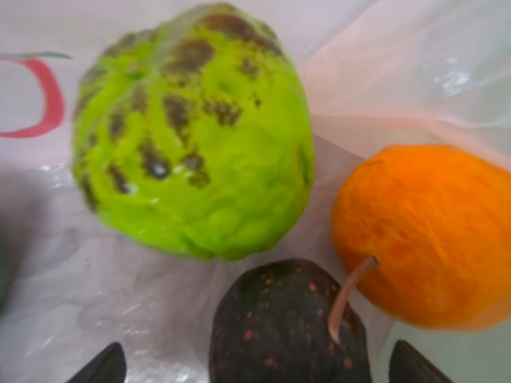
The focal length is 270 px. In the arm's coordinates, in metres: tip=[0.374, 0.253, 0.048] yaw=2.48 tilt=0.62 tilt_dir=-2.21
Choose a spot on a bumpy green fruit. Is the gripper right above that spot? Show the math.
Bumpy green fruit: pixel (196, 136)
Spot straight below the gripper: (255, 356)
Gap right in the picture ≈ -0.011 m
Gap up in the picture ≈ 0.057 m
Picture right, in the arm's axes = (cos(yaw), sin(yaw)) = (cos(2.48), sin(2.48)) = (-0.789, 0.614)
Picture up, in the arm's axes = (-sin(yaw), cos(yaw)) = (-0.614, -0.789)
Move = gap right × picture right + gap up × picture up = -0.011 × (-0.789, 0.614) + 0.057 × (-0.614, -0.789) = (-0.026, -0.052) m
Target = tip + move = (0.374, 0.253) + (-0.026, -0.052) = (0.348, 0.201) m
Distance to move = √((-0.026)² + (-0.052)²) = 0.058 m
Lined up (within 0.02 m)? 0.058 ≥ 0.02, so no
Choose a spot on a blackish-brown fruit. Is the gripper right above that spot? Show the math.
Blackish-brown fruit: pixel (288, 380)
Spot straight below the gripper: (255, 356)
Gap right in the picture ≈ 0.009 m
Gap up in the picture ≈ 0.003 m
Picture right, in the arm's axes = (cos(yaw), sin(yaw)) = (cos(2.48), sin(2.48)) = (-0.789, 0.614)
Picture up, in the arm's axes = (-sin(yaw), cos(yaw)) = (-0.614, -0.789)
Move = gap right × picture right + gap up × picture up = 0.009 × (-0.789, 0.614) + 0.003 × (-0.614, -0.789) = (-0.009, 0.003) m
Target = tip + move = (0.374, 0.253) + (-0.009, 0.003) = (0.365, 0.256) m
Distance to move = √((-0.009)² + 0.003²) = 0.009 m
Lined up (within 0.02 m)? 0.009 < 0.02, so yes
